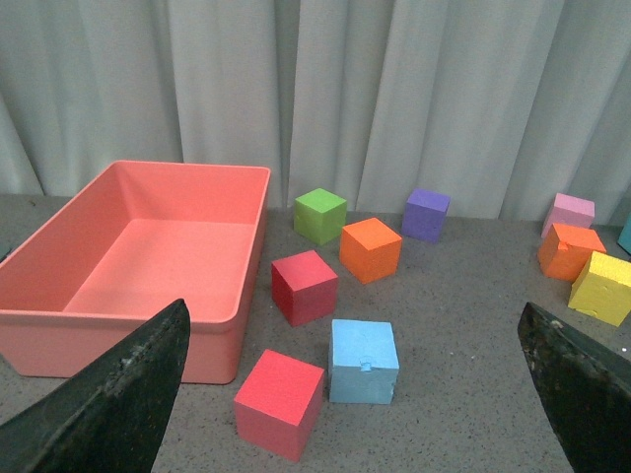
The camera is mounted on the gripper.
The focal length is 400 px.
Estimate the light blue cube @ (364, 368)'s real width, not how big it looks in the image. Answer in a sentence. The span of the light blue cube @ (364, 368) from edge to edge is 63 millimeters.
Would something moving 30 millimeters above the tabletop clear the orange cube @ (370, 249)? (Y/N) N
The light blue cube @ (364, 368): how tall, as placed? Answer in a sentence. In this pose, the height of the light blue cube @ (364, 368) is 60 millimeters.
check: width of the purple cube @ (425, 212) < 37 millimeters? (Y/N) N
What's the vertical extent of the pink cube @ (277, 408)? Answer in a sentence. The pink cube @ (277, 408) rises 60 millimeters from the tabletop.
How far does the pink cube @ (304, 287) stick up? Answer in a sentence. The pink cube @ (304, 287) stands 61 millimeters high.
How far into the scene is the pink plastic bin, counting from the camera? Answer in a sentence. The z-distance from the camera to the pink plastic bin is 608 millimeters.
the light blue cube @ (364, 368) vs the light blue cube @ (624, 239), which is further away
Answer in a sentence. Between the light blue cube @ (364, 368) and the light blue cube @ (624, 239), the more distant from the lens is the light blue cube @ (624, 239).
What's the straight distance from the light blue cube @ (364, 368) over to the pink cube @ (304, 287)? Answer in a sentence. The real-world distance between the light blue cube @ (364, 368) and the pink cube @ (304, 287) is approximately 121 millimeters.
